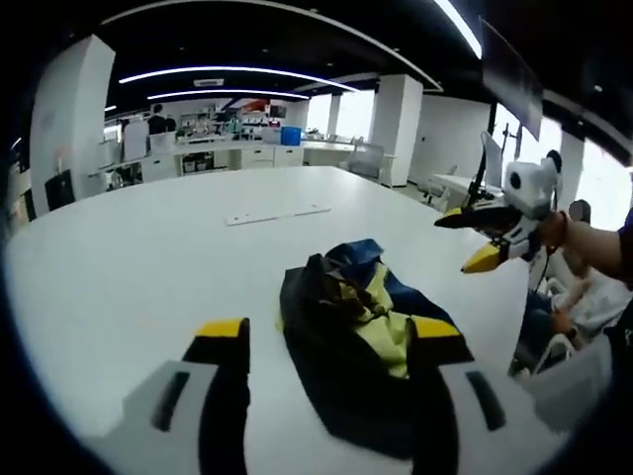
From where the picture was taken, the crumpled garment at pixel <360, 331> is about 205mm away.
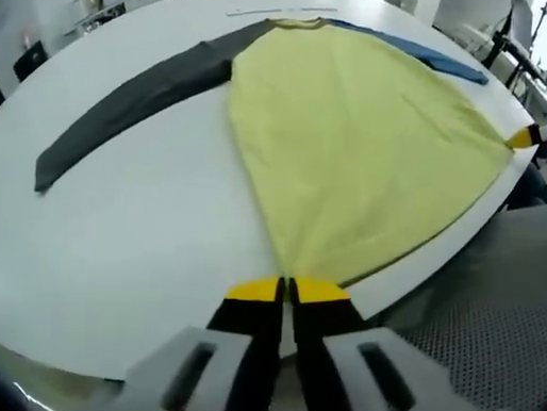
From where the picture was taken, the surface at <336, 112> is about 209mm away.
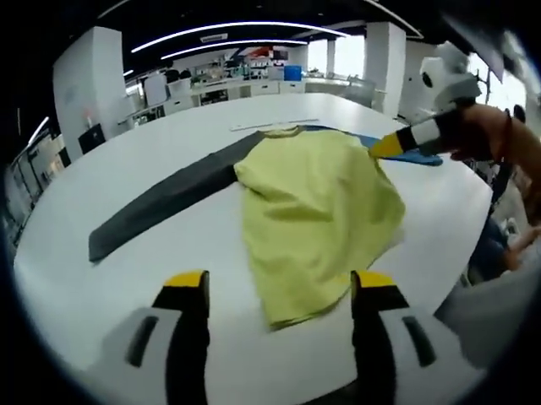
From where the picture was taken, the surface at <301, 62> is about 5241mm away.
